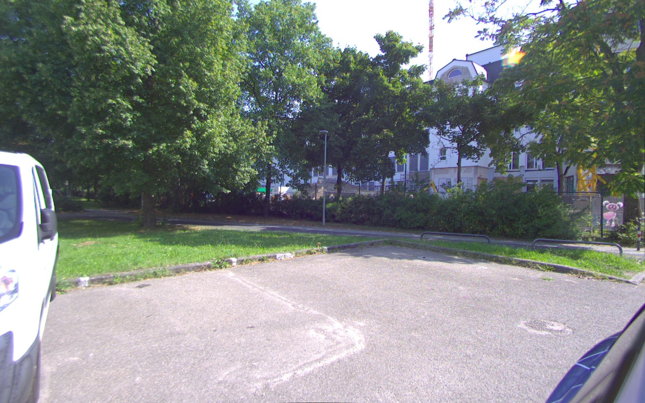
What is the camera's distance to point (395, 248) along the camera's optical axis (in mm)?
9238

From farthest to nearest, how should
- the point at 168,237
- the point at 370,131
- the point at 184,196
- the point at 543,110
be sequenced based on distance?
the point at 184,196 > the point at 370,131 > the point at 543,110 > the point at 168,237

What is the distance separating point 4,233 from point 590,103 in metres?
18.3

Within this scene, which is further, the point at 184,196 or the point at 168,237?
the point at 184,196

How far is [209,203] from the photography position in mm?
26456

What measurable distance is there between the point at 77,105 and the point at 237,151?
15.7 ft

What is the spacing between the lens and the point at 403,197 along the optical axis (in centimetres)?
1569

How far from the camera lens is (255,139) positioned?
1283 cm

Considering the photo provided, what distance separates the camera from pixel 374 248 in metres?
9.11

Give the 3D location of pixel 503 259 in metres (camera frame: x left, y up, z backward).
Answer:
(-4.32, -1.40, -7.78)

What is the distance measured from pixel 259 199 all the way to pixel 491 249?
53.7 feet

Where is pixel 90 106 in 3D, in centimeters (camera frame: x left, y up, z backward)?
(659, 252, -965)

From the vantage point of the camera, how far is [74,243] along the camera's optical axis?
870cm

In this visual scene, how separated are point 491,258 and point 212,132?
862 cm

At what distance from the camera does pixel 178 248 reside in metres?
8.12

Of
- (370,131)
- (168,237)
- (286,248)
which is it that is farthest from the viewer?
(370,131)

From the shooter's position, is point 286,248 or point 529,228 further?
point 529,228

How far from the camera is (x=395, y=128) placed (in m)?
16.7

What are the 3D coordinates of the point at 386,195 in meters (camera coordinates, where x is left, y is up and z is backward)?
(-3.39, 0.09, -16.49)

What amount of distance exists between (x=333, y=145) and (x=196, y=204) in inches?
482

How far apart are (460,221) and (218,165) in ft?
32.1

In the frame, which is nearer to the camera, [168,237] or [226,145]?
[168,237]

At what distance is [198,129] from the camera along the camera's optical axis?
1082 cm
